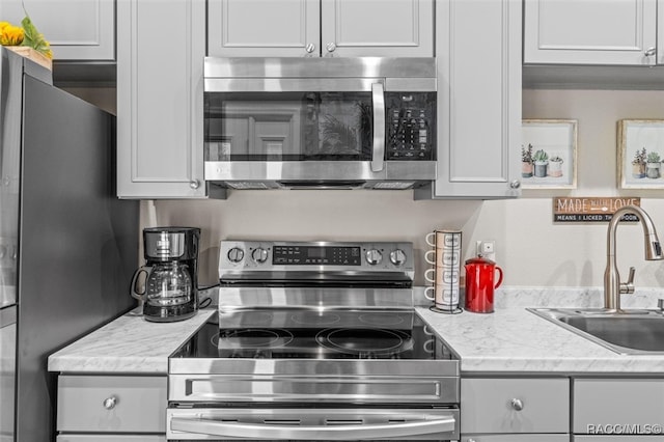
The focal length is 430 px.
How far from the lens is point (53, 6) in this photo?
1526mm

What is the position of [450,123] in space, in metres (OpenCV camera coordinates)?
(0.42, -0.34, 1.52)

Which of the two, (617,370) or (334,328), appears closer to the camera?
(617,370)

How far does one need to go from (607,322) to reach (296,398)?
4.31 feet

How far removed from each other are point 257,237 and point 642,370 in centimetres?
141

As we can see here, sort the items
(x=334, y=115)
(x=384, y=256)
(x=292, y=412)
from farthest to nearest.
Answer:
(x=384, y=256), (x=334, y=115), (x=292, y=412)

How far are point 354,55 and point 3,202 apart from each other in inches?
44.8

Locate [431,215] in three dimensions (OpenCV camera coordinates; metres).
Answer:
(0.43, -0.02, 1.88)

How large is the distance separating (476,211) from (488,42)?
0.70 meters

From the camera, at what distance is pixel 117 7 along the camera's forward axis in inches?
59.4

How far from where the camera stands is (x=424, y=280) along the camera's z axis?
1.89m

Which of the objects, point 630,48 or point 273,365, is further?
point 630,48

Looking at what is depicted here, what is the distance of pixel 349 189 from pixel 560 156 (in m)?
0.92

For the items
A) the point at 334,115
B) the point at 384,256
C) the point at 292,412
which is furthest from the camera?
the point at 384,256

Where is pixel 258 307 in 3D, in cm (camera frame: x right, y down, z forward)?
(-30, 35, 176)

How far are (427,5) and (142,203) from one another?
139 centimetres

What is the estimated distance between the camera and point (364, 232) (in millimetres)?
1877

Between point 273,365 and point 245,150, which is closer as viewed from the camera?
point 273,365

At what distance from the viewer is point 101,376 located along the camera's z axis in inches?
48.0

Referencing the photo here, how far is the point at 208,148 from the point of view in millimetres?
1470

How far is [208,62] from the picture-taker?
57.3 inches

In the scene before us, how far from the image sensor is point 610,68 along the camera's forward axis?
160 cm

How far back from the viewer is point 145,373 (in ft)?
4.00
